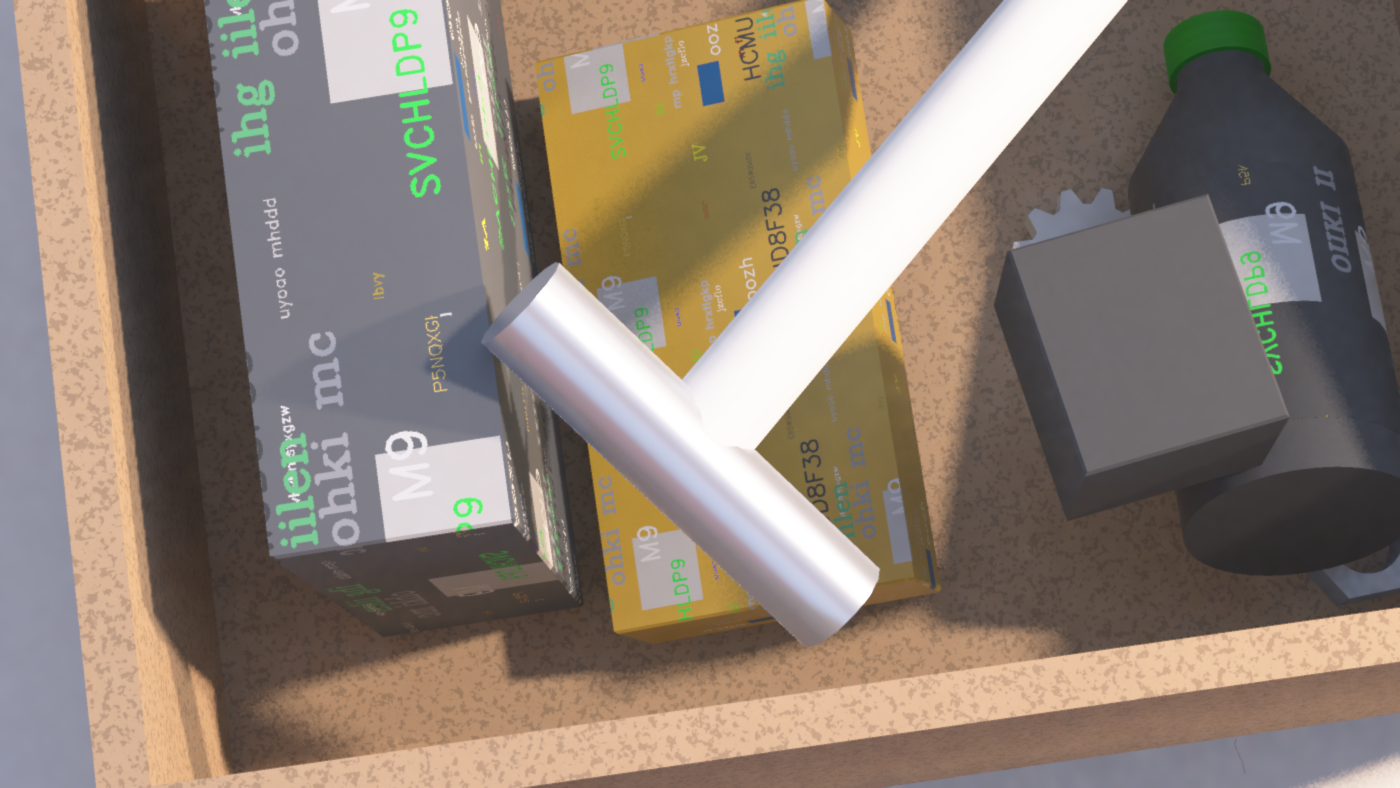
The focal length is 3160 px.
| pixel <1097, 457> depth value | 78.9 cm |
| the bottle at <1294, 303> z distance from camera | 85.5 cm |
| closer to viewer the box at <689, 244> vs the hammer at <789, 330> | the hammer |
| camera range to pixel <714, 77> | 90.0 cm |
